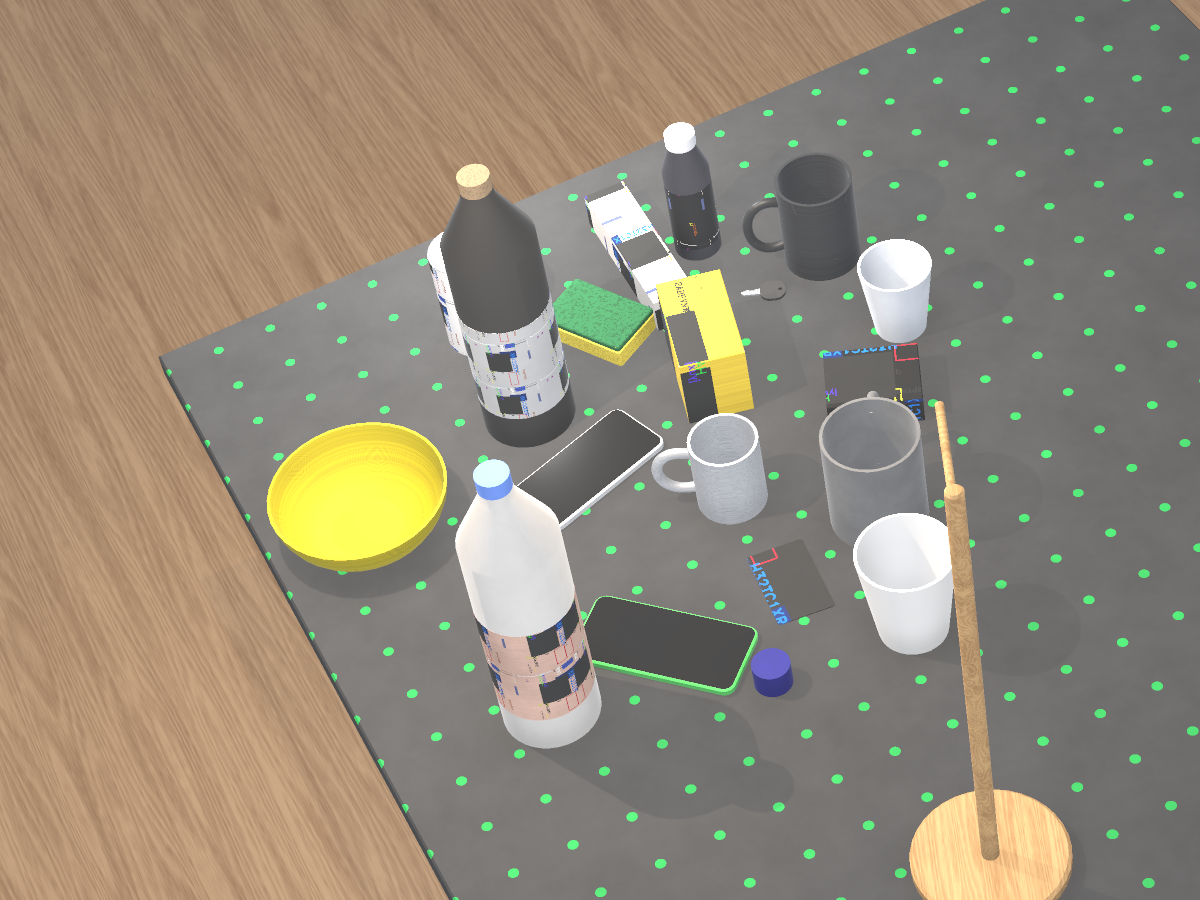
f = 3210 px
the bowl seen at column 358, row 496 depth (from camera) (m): 3.01
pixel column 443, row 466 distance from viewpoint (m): 2.95
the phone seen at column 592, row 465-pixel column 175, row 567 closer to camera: phone seen at column 592, row 465
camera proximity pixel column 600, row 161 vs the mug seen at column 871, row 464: mug seen at column 871, row 464
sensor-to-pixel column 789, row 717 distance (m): 2.77
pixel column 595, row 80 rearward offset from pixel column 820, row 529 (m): 1.68
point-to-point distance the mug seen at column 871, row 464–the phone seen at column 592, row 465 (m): 0.26
